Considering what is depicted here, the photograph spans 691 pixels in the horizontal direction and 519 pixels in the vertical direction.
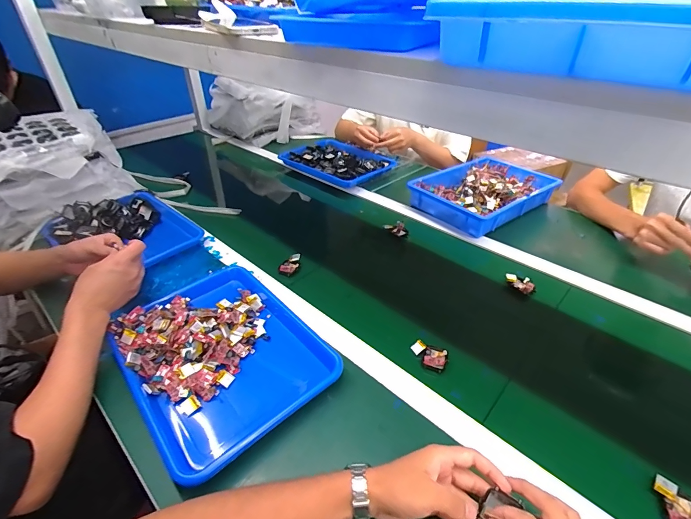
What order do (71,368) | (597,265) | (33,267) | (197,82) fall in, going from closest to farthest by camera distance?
1. (71,368)
2. (33,267)
3. (597,265)
4. (197,82)

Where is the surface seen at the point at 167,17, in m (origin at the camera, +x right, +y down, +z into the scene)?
(-0.303, -0.411, 0.609)

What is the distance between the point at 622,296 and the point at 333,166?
76.8cm

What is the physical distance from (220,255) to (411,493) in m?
0.58

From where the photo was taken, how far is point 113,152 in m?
0.94

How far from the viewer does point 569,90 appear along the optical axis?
24.6 cm

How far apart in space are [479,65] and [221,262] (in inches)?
24.95

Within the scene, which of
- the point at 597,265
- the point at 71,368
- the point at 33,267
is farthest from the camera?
the point at 597,265

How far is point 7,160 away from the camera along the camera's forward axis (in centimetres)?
77.1

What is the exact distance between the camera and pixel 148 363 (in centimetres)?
51.0

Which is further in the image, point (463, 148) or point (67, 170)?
point (463, 148)

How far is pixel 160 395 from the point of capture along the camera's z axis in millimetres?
501

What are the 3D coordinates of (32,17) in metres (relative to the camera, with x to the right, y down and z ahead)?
(-0.785, -0.608, 0.898)

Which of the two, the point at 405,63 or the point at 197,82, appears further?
the point at 197,82

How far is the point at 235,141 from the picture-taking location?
133.4cm

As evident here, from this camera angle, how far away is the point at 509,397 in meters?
0.51

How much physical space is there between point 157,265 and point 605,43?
779mm

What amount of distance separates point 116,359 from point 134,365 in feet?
0.13

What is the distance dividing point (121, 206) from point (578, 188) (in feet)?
3.71

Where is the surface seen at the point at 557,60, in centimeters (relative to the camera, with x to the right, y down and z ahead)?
(14.1, -13.3, 23.8)

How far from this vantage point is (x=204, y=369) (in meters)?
0.52

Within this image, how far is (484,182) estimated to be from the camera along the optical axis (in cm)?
92.2

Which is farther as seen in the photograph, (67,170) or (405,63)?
(67,170)
